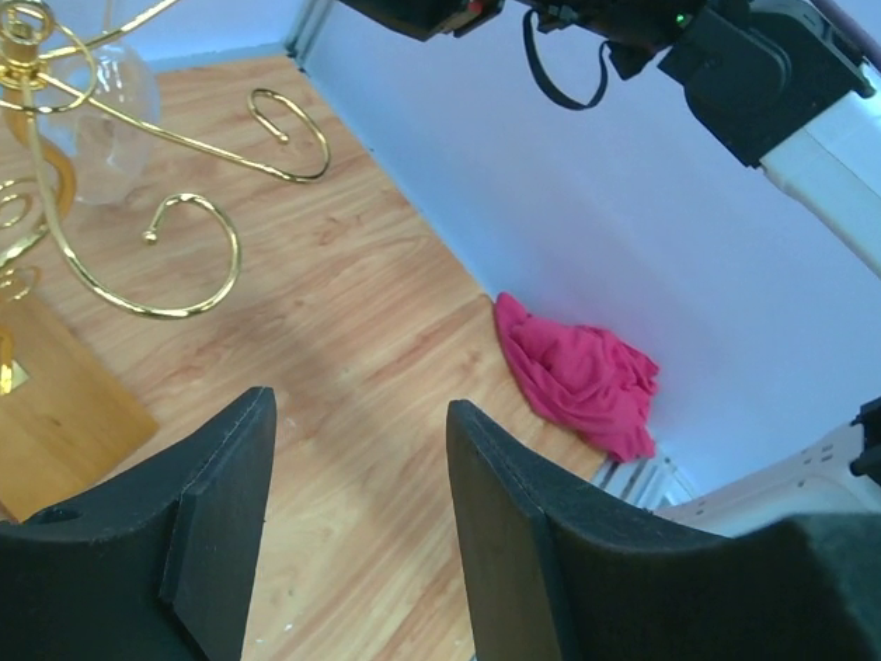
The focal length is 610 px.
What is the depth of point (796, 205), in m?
0.611
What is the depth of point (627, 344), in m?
0.788
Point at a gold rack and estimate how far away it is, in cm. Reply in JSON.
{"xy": [14, 62], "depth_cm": 22.6}
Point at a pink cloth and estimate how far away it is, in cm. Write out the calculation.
Pixel: (584, 375)
Opposite edges: (497, 329), (647, 415)
Size in the image = sqrt((647 - 497)^2 + (415 - 329)^2) = 173 px
Real size: about 21.8 cm
Depth = focal length * real size / size in the image = 610 * 21.8 / 173 = 76.9 cm
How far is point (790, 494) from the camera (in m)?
0.395
